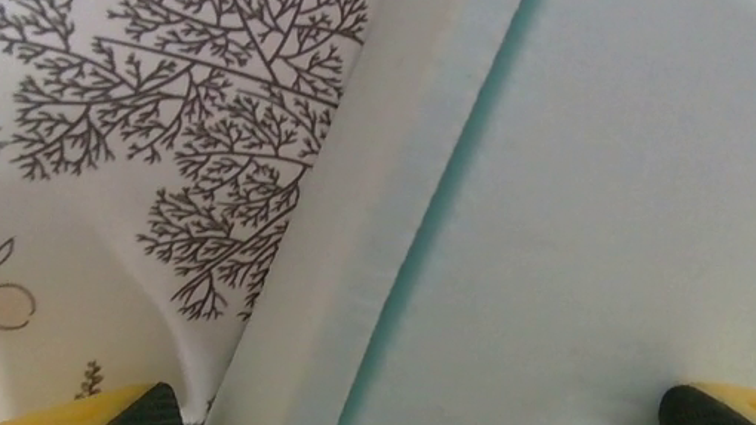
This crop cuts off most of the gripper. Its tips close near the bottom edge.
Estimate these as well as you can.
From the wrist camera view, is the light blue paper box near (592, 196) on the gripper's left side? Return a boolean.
false

